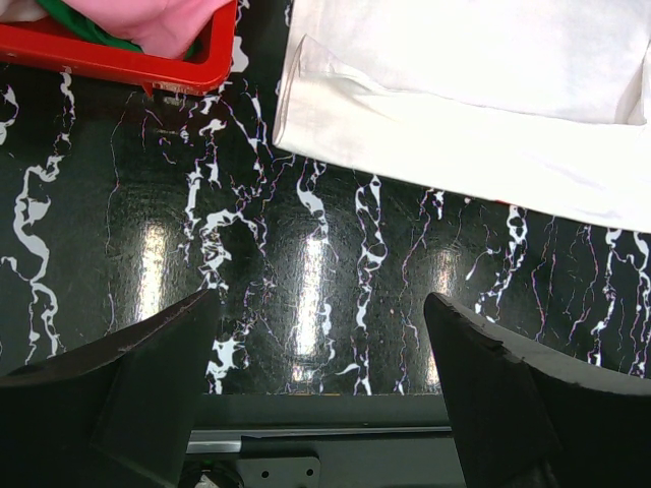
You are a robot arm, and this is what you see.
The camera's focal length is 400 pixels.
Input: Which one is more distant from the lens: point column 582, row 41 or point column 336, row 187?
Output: point column 582, row 41
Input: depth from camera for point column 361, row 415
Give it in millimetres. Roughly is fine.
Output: 378
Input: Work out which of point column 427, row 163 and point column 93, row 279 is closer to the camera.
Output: point column 93, row 279
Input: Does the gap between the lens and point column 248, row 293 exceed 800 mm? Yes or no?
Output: no
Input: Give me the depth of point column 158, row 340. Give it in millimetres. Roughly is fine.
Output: 96
